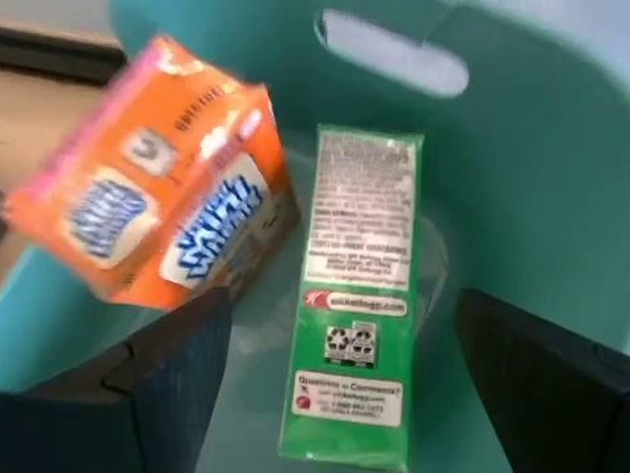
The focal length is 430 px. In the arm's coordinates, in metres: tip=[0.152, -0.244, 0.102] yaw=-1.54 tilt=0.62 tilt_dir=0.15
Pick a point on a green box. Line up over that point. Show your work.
Green box: at (357, 289)
Spot straight below the gripper: (348, 316)
Gap right in the picture ≈ 0.003 m
Gap up in the picture ≈ 0.009 m
Picture right, in the arm's axes = (cos(yaw), sin(yaw)) = (cos(-1.54), sin(-1.54)) = (0.031, -1.000)
Picture up, in the arm's axes = (-sin(yaw), cos(yaw)) = (1.000, 0.031)
Move = gap right · picture right + gap up · picture up = 0.003 · (0.031, -1.000) + 0.009 · (1.000, 0.031) = (0.009, -0.003) m
Goal = tip + move = (0.152, -0.244) + (0.009, -0.003) = (0.161, -0.247) m
Distance to move = √(0.009² + (-0.003)²) = 0.009 m
Lined up before the move (within 0.02 m)? 0.009 < 0.02, so yes
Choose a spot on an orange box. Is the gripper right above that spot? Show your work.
Orange box: at (152, 197)
Spot straight below the gripper: (348, 316)
Gap right in the picture ≈ -0.051 m
Gap up in the picture ≈ 0.028 m
Picture right, in the arm's axes = (cos(yaw), sin(yaw)) = (cos(-1.54), sin(-1.54)) = (0.031, -1.000)
Picture up, in the arm's axes = (-sin(yaw), cos(yaw)) = (1.000, 0.031)
Move = gap right · picture right + gap up · picture up = -0.051 · (0.031, -1.000) + 0.028 · (1.000, 0.031) = (0.026, 0.052) m
Goal = tip + move = (0.152, -0.244) + (0.026, 0.052) = (0.178, -0.192) m
Distance to move = √(0.026² + 0.052²) = 0.058 m
Lined up (within 0.02 m)? 0.058 ≥ 0.02, so no
